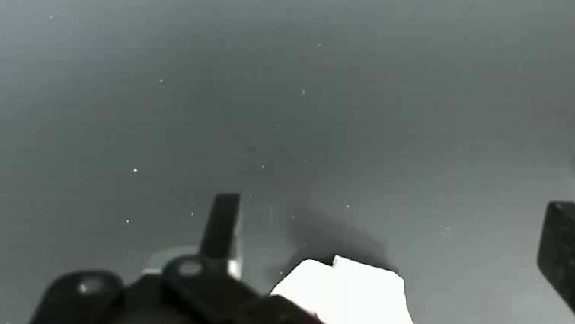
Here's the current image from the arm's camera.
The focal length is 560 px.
How far from the camera would you say the spot at <94, 295> is in inches? Roughly is fine. Write numbers in words.
=> four inches
Quick sanity check: the spot at <52, 109> more than 7 inches out from the camera?
=> yes
Which has more distance from the camera: the spot at <520, 279> or the spot at <305, 93>?
=> the spot at <520, 279>
So how far away from us is the spot at <441, 15> in this picture in inches? Roughly is fine. Write numbers in words.
=> seventeen inches
Estimate the camera's range to the spot at <99, 24>. Use inches. Roughly is fine. Write numbers in words.
=> fifteen inches
What depth would a depth sensor at the camera report for the spot at <74, 93> in inches? Roughly is fine. Write numbers in words.
=> sixteen inches
